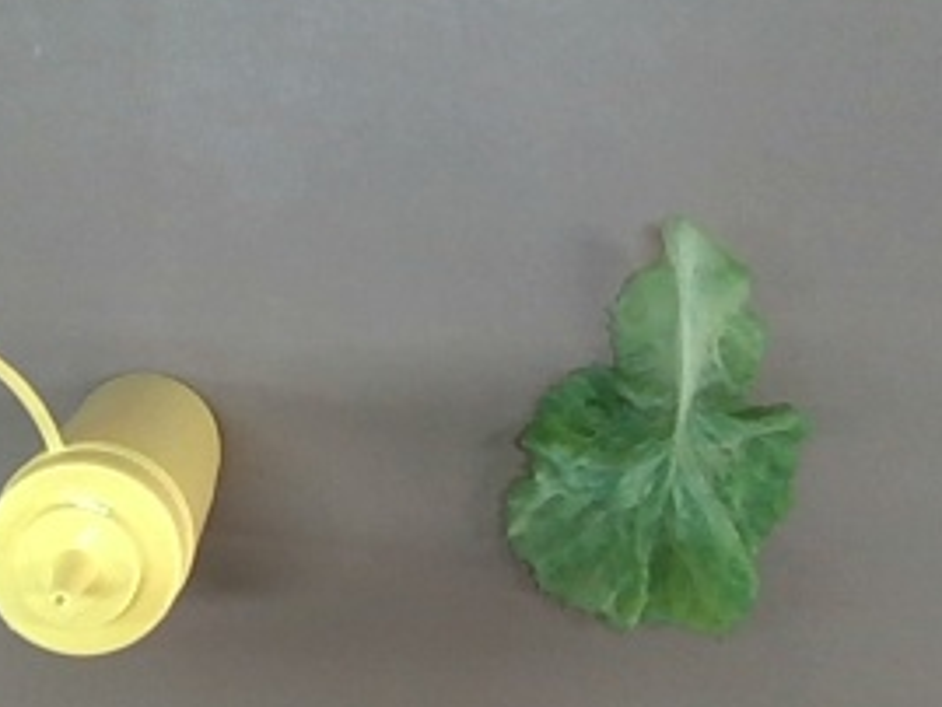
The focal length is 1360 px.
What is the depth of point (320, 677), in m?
0.582
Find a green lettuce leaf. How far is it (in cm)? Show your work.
Position in the image: (646, 498)
Edge pixels: (601, 617), (735, 255)
Apparent size = √((735 − 601)² + (617 − 255)²) = 386 px
Real size ≈ 16.0 cm
Depth = focal length × real size ÷ apparent size = 1360 × 16.0 ÷ 386 = 56.4 cm
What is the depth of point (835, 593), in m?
0.575
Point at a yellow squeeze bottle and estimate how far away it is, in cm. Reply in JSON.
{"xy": [96, 530], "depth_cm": 39.6}
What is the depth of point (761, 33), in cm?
54.3
